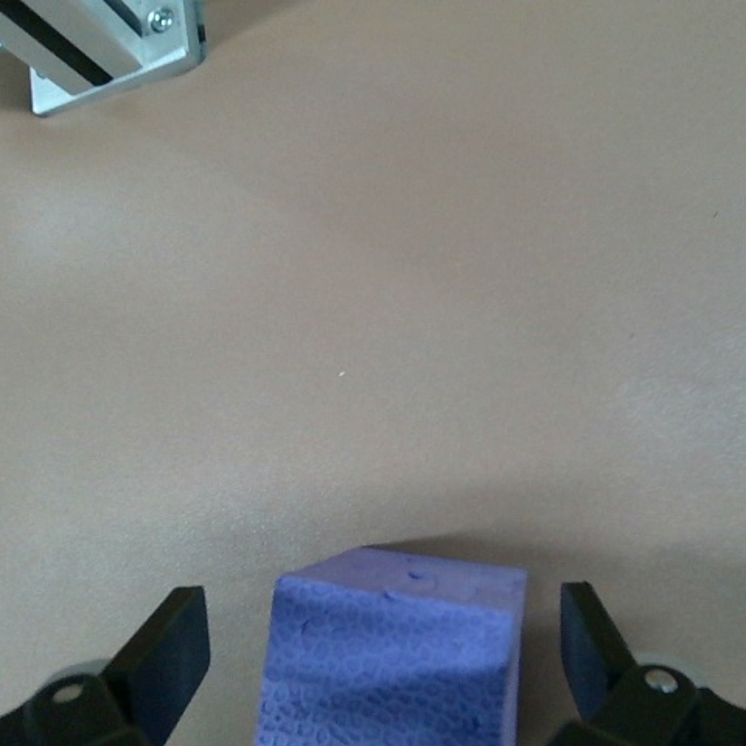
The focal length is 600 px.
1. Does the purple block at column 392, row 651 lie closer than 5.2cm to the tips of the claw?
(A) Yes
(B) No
(A)
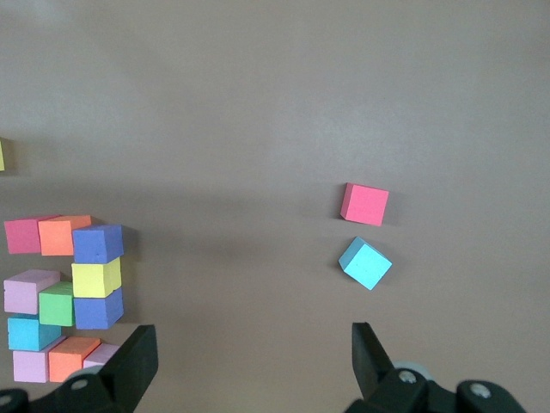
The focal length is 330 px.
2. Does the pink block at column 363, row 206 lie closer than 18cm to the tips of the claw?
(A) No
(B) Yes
(A)
